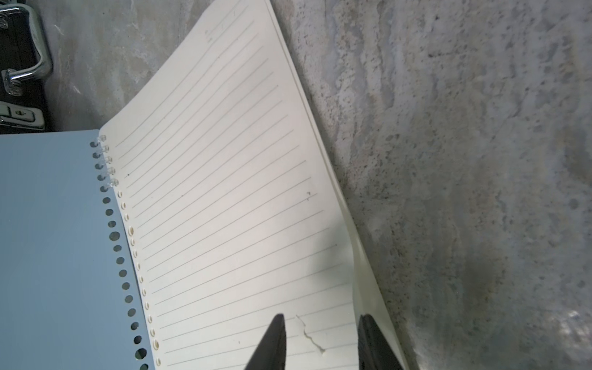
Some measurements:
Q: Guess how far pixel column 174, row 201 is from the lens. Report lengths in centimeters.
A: 18.4 cm.
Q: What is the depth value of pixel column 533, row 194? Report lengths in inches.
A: 3.0 in.
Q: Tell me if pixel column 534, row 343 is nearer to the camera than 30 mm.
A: No.
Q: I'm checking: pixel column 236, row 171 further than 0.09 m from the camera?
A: Yes.
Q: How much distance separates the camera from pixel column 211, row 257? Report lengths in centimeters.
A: 16.3 cm.
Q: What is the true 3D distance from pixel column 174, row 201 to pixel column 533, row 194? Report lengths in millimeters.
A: 200 mm.
